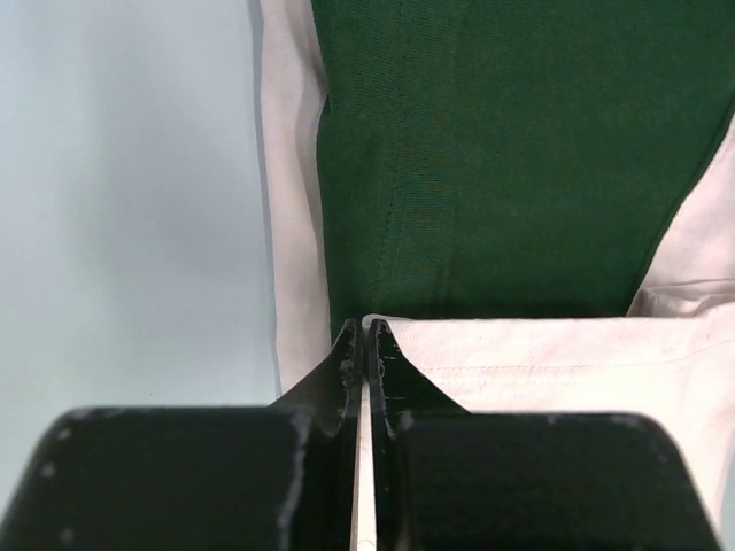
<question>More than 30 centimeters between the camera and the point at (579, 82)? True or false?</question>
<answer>False</answer>
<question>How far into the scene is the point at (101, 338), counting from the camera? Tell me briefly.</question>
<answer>It's 14 centimeters away.</answer>
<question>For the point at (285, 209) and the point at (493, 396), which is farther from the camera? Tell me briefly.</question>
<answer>the point at (493, 396)</answer>
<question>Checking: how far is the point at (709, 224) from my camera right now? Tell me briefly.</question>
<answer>Estimated at 20 centimeters.</answer>
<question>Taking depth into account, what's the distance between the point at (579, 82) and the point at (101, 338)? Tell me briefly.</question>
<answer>They're about 19 centimeters apart.</answer>
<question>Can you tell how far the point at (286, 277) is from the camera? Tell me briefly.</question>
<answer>Depth: 15 centimeters.</answer>
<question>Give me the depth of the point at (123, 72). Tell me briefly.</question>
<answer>Roughly 13 centimeters.</answer>
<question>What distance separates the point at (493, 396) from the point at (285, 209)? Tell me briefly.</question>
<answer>11 centimeters or so.</answer>
